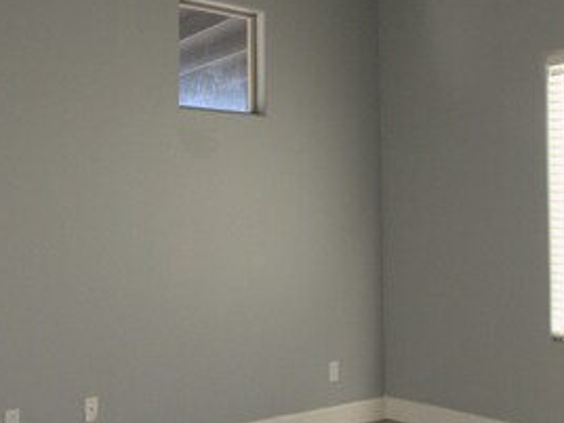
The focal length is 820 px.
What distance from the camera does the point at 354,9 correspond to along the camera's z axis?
556cm

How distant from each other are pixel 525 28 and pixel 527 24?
0.09 feet

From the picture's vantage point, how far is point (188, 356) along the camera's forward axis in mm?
4595

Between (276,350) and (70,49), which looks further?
(276,350)

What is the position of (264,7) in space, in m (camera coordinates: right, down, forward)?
(-0.11, -1.27, 5.02)

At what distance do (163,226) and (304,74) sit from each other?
57.6 inches

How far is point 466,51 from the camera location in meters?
5.15

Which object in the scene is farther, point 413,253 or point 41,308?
point 413,253

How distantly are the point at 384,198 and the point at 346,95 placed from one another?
769 mm

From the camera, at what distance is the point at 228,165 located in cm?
482

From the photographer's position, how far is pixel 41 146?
13.2 ft

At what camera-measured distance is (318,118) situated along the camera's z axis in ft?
17.5

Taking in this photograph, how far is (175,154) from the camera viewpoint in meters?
4.57

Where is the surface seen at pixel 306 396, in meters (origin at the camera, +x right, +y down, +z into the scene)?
(0.15, 1.16, 5.21)

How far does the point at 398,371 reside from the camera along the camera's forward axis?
5574 mm

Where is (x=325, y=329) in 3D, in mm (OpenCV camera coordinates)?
(273, 758, 5323)

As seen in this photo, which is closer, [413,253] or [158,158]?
[158,158]

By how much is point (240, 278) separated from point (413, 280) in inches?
50.1

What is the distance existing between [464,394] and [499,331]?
49 centimetres

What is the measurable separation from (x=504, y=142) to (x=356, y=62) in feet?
3.91

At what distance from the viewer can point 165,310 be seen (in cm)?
450
